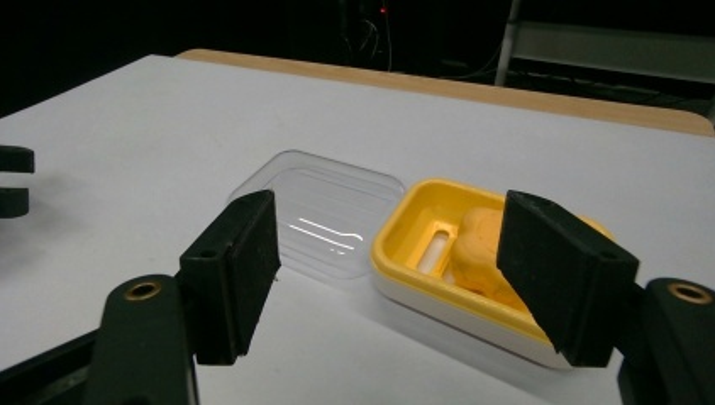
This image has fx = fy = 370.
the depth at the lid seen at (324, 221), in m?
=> About 0.293 m.
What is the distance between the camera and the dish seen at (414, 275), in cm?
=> 20.4 cm from the camera.
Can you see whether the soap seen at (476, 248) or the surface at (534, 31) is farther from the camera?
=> The surface at (534, 31), I'd say.
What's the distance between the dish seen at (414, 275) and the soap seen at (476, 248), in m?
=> Roughly 0.038 m.
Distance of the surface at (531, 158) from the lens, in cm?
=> 33.4 cm.
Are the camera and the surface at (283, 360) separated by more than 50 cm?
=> no
